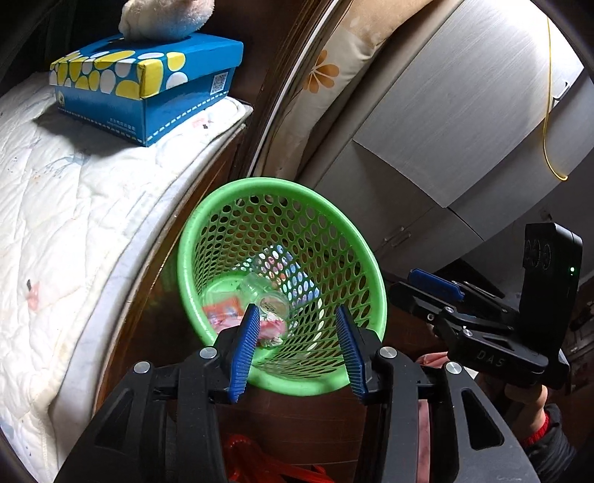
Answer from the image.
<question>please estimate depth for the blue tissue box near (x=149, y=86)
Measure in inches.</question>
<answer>Depth: 4.3 in.</answer>
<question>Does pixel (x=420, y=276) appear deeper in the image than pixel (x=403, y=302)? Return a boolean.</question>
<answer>True</answer>
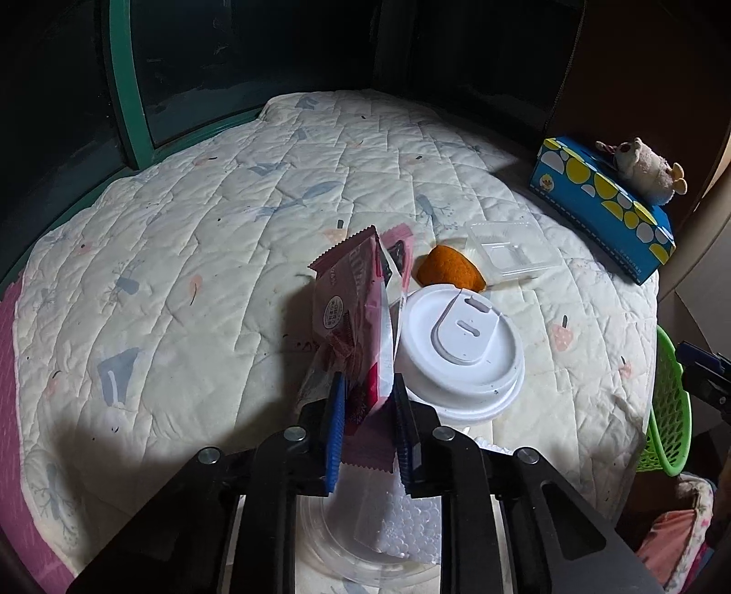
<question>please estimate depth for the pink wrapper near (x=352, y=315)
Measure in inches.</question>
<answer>Depth: 5.3 in.</answer>
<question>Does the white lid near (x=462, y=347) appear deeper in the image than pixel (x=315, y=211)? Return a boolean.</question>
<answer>False</answer>
